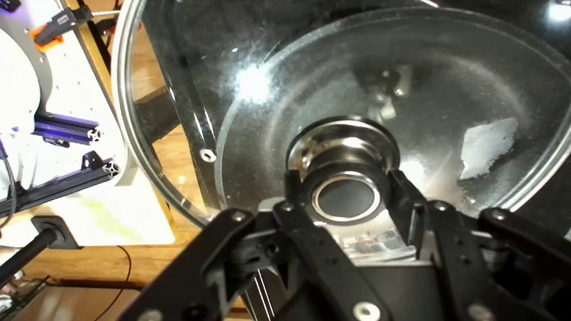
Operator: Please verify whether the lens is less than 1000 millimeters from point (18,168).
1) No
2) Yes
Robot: 2)
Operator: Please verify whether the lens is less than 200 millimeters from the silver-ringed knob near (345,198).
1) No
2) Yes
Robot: 2)
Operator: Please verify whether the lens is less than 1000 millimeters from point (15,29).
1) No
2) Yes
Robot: 2)
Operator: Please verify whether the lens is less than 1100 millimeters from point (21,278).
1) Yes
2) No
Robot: 2)
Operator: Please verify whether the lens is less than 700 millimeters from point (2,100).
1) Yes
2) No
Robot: 1)
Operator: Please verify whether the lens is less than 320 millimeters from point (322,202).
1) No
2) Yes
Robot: 2)
